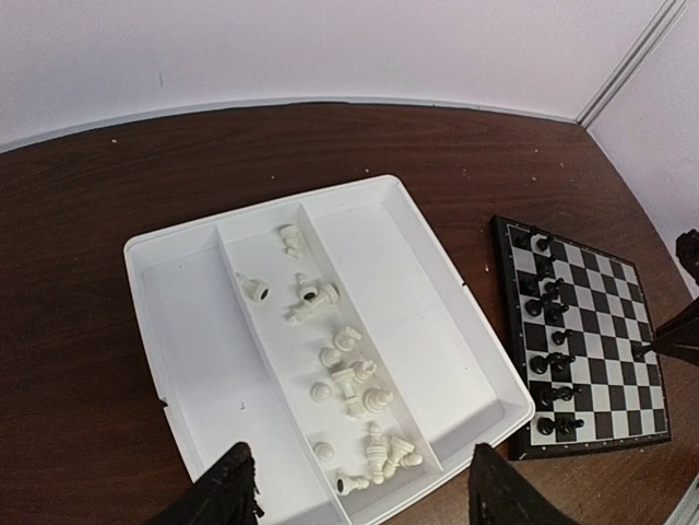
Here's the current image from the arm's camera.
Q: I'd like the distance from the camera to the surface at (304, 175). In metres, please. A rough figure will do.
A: roughly 0.39 m
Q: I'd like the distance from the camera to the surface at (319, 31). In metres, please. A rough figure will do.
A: roughly 0.40 m
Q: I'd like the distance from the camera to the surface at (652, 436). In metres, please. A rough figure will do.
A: roughly 0.33 m
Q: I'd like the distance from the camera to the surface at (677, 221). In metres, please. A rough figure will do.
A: roughly 0.58 m
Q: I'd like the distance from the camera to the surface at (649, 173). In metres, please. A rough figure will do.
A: roughly 0.62 m
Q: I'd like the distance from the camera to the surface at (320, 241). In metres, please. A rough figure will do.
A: roughly 0.32 m
